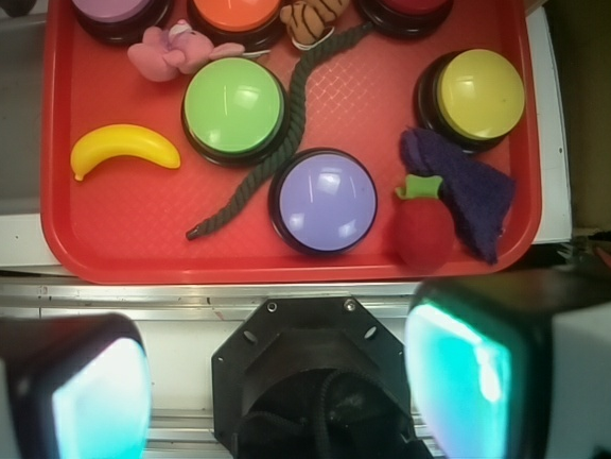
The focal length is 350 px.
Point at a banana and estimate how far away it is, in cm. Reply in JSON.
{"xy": [123, 148], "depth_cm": 26.6}
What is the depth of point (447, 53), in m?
0.27
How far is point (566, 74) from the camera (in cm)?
28.4
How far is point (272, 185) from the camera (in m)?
0.27
